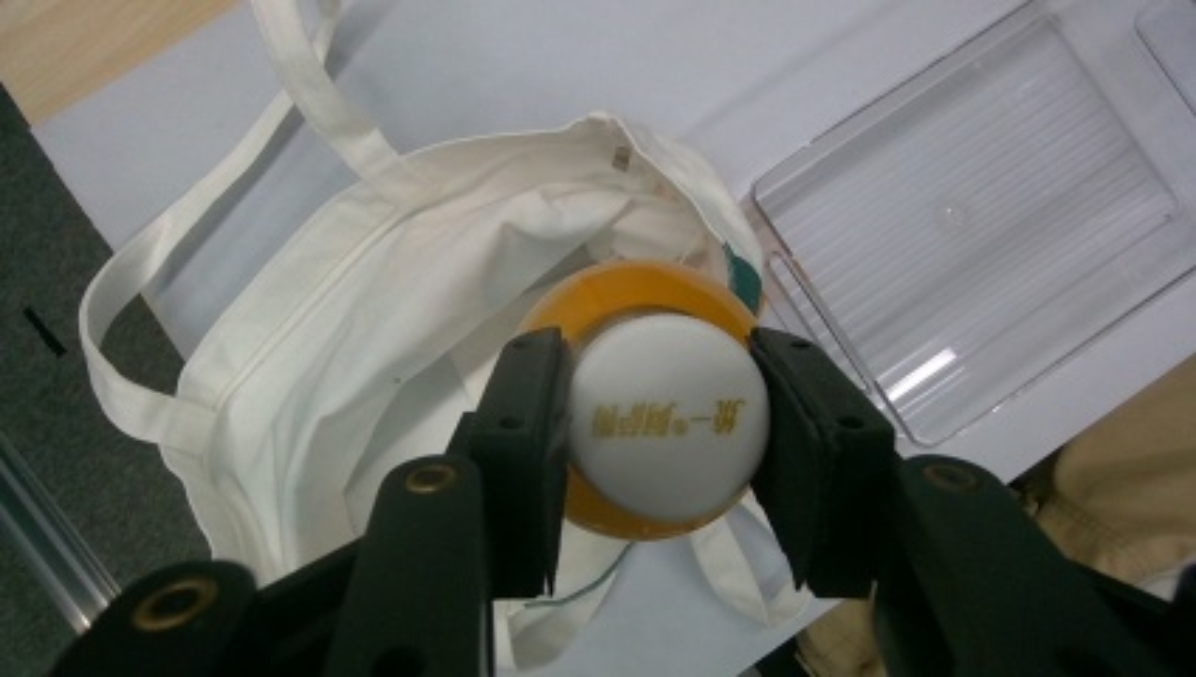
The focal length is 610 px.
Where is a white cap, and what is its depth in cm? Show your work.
Position in the image: (669, 396)
Edge pixels: (669, 314), (669, 520)
Apparent size = 520 - 314 = 206 px
Physical size ≈ 3.1 cm
Distance from the camera = focal length * physical size / apparent size = 610 * 3.1 / 206 = 9.2 cm
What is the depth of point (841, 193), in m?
0.37
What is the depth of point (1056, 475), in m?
0.48
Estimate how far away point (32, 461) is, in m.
1.07
